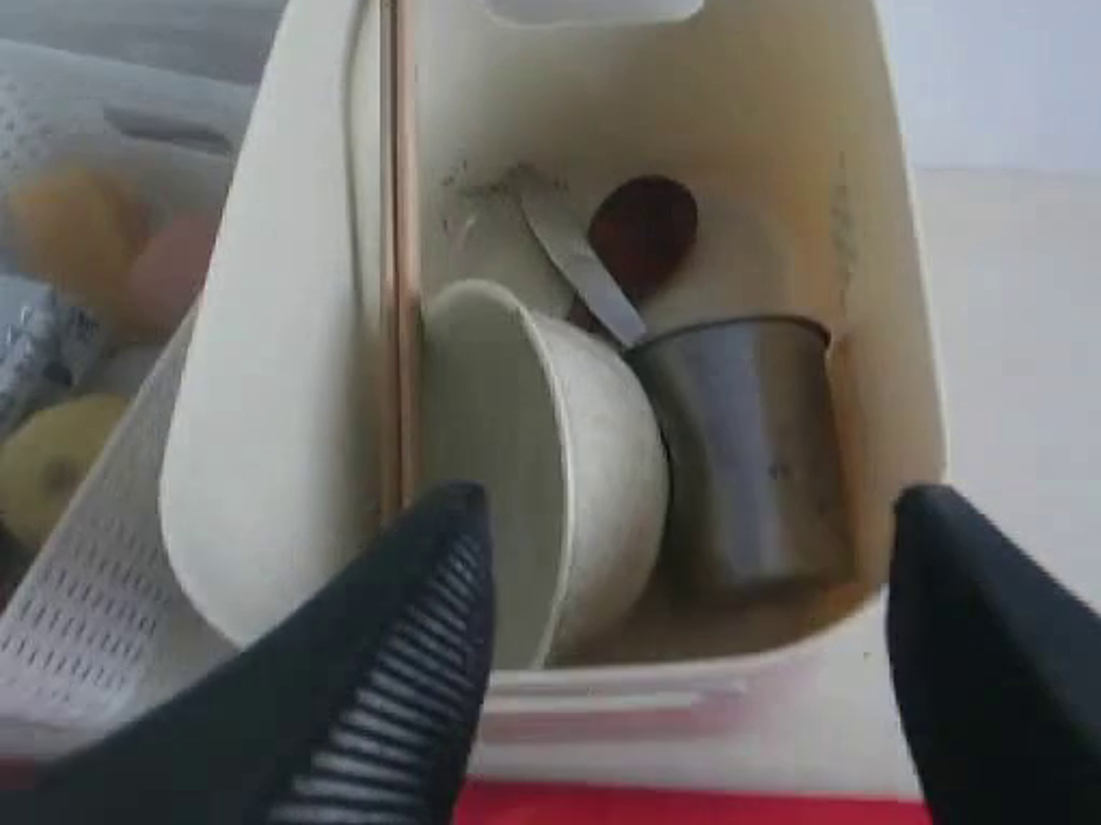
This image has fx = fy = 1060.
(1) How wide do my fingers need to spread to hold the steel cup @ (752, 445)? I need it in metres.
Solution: Around 0.053m
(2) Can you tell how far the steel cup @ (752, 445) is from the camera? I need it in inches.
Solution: Around 12.6in
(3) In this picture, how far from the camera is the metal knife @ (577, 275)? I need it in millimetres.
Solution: Around 422mm
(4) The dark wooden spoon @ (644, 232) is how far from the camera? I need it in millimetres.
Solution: Around 412mm
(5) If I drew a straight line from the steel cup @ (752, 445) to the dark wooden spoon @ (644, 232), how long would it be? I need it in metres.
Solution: Around 0.120m
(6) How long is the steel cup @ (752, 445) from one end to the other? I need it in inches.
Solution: Around 3.3in
